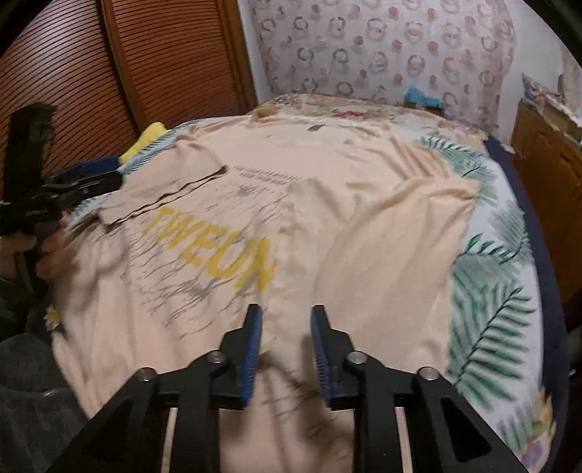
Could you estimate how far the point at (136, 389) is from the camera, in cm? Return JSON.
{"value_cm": 5.3}
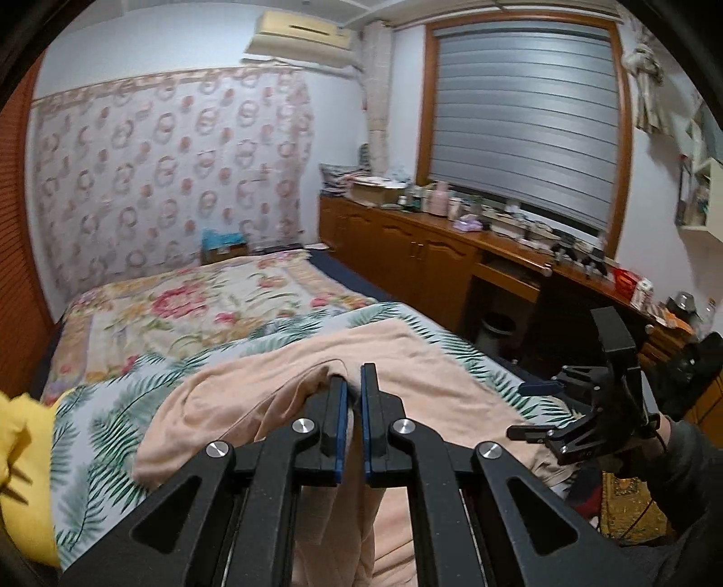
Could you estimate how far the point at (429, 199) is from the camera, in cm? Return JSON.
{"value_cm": 169.9}
